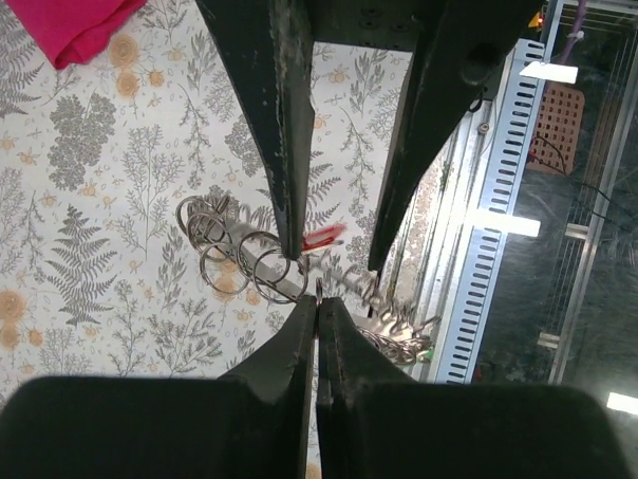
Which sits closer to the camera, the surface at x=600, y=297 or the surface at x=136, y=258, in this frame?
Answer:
Between the surface at x=600, y=297 and the surface at x=136, y=258, the one closer to the camera is the surface at x=600, y=297.
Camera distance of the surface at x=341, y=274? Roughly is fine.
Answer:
Measured from the camera, the surface at x=341, y=274 is 0.49 m away.
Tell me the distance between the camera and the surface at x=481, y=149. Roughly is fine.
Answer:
In camera coordinates, the surface at x=481, y=149 has a depth of 0.47 m.
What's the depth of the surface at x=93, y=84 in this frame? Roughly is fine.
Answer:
The surface at x=93, y=84 appears at a camera distance of 0.52 m.
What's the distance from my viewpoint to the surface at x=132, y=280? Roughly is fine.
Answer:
Relative to the camera, the surface at x=132, y=280 sits at a depth of 0.52 m.
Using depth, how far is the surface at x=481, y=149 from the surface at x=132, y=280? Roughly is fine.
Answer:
The vector from the surface at x=481, y=149 to the surface at x=132, y=280 has a length of 0.45 m.
